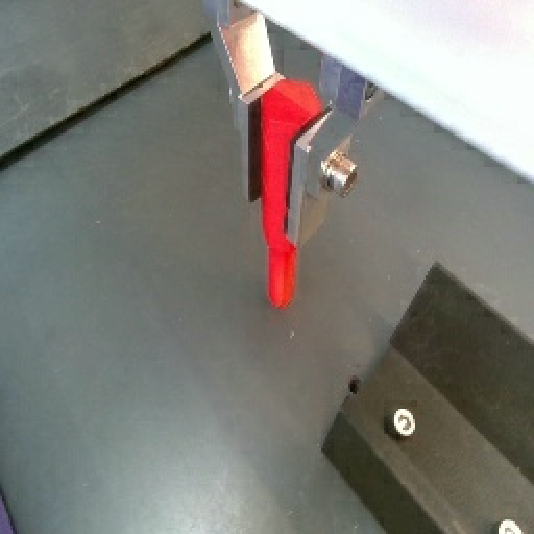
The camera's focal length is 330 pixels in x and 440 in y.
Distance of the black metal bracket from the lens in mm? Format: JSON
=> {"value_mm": 156}
